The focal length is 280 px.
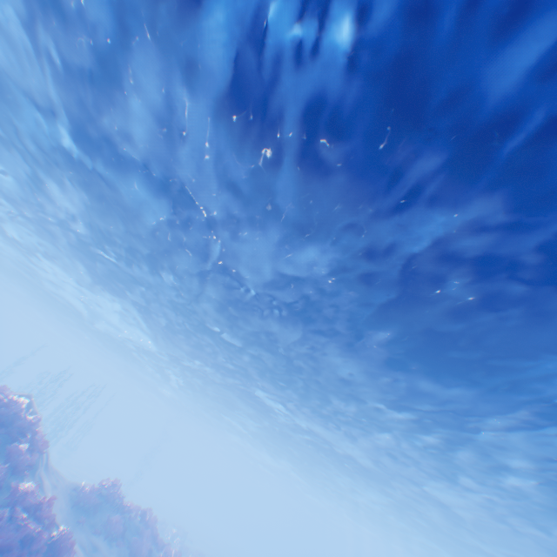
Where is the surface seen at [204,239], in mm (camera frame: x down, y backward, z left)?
(-1694, -12180, 3254)

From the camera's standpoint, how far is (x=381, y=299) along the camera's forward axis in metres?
9.83

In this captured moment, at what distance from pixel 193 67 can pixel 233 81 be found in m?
1.20

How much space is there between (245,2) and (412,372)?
13164 mm

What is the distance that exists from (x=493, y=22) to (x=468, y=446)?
1692 centimetres

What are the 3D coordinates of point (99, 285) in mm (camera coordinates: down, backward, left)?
(547, -23344, 14991)

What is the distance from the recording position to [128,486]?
40.8 meters

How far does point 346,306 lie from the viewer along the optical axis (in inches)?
430

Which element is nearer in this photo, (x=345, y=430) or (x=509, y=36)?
(x=509, y=36)

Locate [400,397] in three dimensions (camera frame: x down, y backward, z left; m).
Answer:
(5.88, -13.77, -6.05)

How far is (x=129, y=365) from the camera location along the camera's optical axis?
46.0 meters

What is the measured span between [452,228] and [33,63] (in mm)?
14490

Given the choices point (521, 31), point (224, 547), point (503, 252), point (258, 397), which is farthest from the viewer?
point (224, 547)

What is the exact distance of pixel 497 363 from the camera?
30.9 ft

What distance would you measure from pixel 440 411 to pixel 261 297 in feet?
32.6

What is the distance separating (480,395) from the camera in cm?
1095

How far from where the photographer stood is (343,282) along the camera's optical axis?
33.1 ft

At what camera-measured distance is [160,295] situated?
61.8 ft

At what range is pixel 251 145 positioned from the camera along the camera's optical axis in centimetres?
798

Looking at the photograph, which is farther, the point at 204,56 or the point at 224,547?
the point at 224,547

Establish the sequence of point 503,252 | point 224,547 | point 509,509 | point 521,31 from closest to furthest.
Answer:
point 521,31 → point 503,252 → point 509,509 → point 224,547

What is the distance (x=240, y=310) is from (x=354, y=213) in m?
9.04

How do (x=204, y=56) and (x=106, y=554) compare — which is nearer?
(x=204, y=56)
